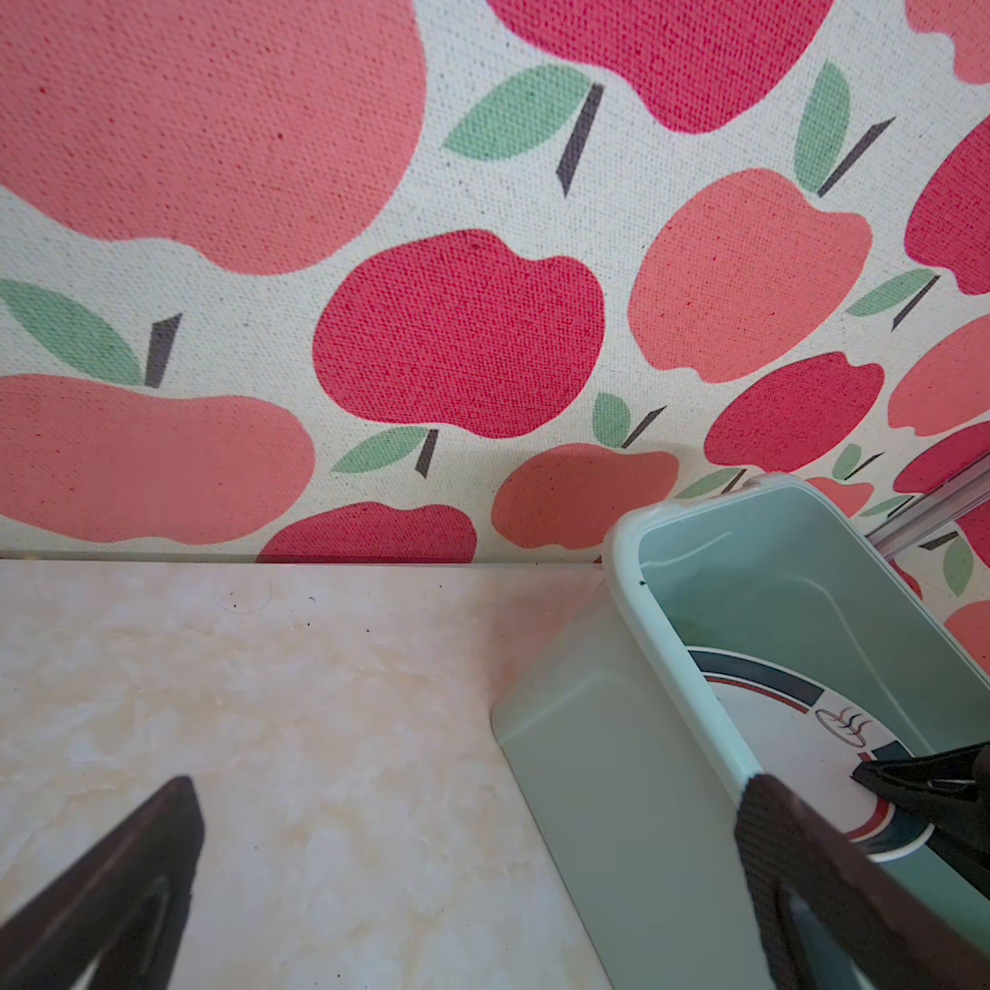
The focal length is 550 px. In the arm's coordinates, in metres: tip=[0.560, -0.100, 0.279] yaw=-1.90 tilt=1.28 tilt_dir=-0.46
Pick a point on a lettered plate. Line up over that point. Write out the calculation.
Lettered plate: at (811, 733)
Going straight down, the gripper lands at: (251, 983)
Error right in the picture ≈ 0.284 m
Error up in the picture ≈ 0.105 m
Picture right, in the arm's axes = (cos(yaw), sin(yaw)) = (cos(-1.90), sin(-1.90)) = (-0.323, -0.946)
Picture up, in the arm's axes = (-sin(yaw), cos(yaw)) = (0.946, -0.323)
Move = error right · picture right + error up · picture up = 0.284 · (-0.323, -0.946) + 0.105 · (0.946, -0.323) = (0.008, -0.303) m
Target = tip + move = (0.560, -0.100) + (0.008, -0.303) = (0.568, -0.403) m
Distance to move = √(0.008² + (-0.303)²) = 0.303 m
Lined up already (within 0.02 m)? 0.303 ≥ 0.02, so no
